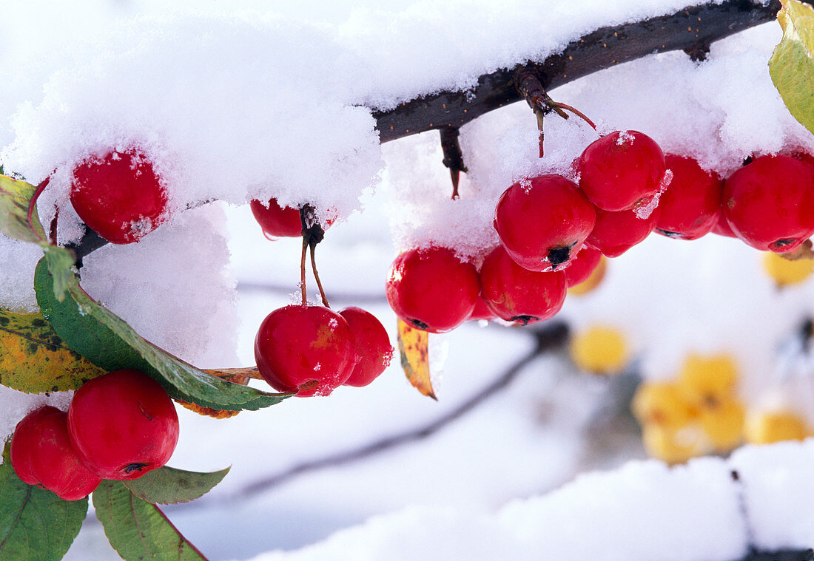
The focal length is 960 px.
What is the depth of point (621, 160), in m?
0.184
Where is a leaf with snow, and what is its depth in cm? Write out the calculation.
Pixel: (135, 349)
Endpoints: (34, 287), (278, 403)
Size in pixels = √((278 - 34)² + (403 - 287)²) = 270 px
True size ≈ 5.1 cm
Distance from the camera = focal length × true size / size in pixels = 960 × 5.1 / 270 = 18.1 cm
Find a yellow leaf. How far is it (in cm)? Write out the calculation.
Pixel: (416, 358)
Endpoints: (399, 319), (425, 395)
Size in pixels = √((425 - 399)² + (395 - 319)²) = 80 px
True size ≈ 2.1 cm
Distance from the camera = focal length × true size / size in pixels = 960 × 2.1 / 80 = 25.2 cm
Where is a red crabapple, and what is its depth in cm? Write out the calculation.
Pixel: (123, 424)
Endpoints: (73, 398), (172, 451)
Size in pixels = √((172 - 73)² + (451 - 398)²) = 112 px
True size ≈ 2.2 cm
Distance from the camera = focal length × true size / size in pixels = 960 × 2.2 / 112 = 18.9 cm
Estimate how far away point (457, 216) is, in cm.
22.1
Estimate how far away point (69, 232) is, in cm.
19.3
